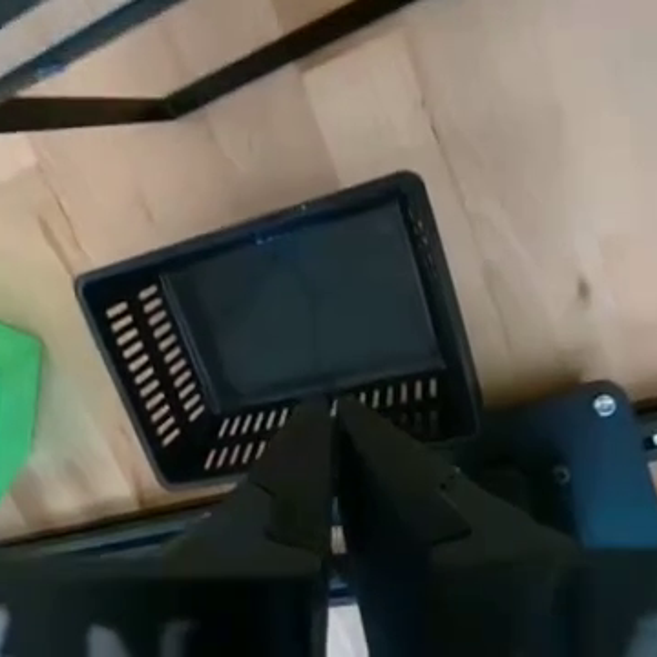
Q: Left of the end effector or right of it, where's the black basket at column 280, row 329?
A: The answer is left.
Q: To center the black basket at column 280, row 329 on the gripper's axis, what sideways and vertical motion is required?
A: Go 1.1 centimeters left and 5.1 centimeters down.
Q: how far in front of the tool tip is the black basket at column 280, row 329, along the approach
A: That'd be 18.3 centimeters.
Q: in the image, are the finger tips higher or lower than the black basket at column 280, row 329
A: The finger tips are lower in the image.
